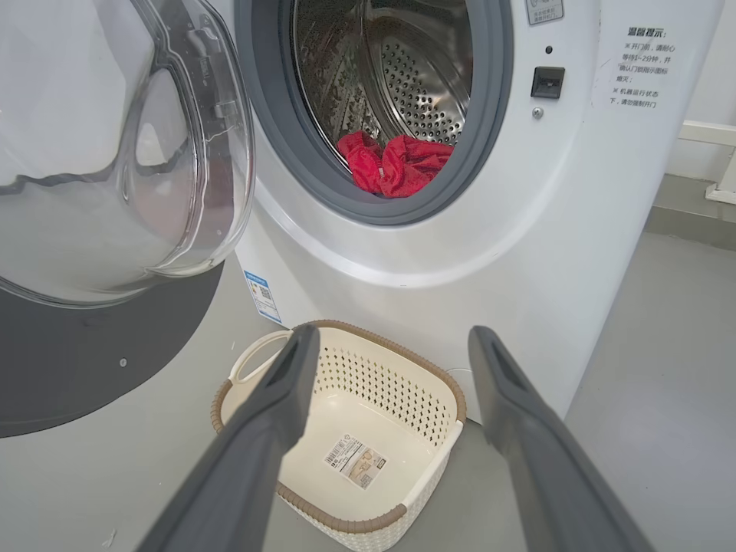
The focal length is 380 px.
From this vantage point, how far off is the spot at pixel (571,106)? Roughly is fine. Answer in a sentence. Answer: The camera is separated from the spot at pixel (571,106) by 294 millimetres.
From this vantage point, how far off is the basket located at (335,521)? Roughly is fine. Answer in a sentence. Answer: The camera is separated from the basket located at (335,521) by 346 millimetres.
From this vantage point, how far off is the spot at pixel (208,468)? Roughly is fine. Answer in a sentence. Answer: The camera is separated from the spot at pixel (208,468) by 64 millimetres.
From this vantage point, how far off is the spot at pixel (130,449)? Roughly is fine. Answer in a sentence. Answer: The camera is separated from the spot at pixel (130,449) by 599 millimetres.
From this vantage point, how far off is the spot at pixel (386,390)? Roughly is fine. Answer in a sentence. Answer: The camera is separated from the spot at pixel (386,390) by 580 millimetres.
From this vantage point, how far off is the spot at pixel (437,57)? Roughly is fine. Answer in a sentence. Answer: The camera is separated from the spot at pixel (437,57) by 703 millimetres.
